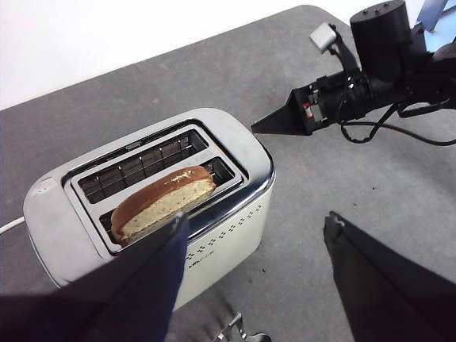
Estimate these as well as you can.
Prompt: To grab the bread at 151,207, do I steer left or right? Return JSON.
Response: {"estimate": "left"}

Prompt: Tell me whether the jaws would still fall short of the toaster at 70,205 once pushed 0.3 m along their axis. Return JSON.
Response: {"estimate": false}

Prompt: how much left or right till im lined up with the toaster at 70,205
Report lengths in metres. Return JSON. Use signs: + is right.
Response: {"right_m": -0.186}

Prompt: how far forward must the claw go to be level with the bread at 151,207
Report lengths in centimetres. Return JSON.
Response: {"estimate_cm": 17.3}

